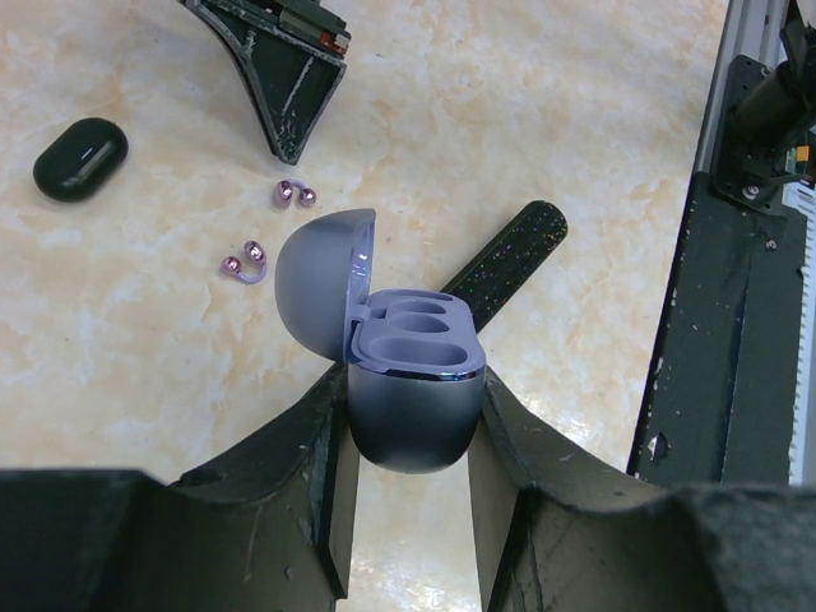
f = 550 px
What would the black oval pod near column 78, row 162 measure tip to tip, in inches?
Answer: It's 2.6 in long.
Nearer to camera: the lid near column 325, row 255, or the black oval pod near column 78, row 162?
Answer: That's the lid.
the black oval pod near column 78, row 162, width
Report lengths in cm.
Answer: About 4.0 cm.
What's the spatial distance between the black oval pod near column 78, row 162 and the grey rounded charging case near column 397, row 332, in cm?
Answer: About 34.2 cm, straight-line.
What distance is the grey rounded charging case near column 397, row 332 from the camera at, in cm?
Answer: 11.1 cm or so.
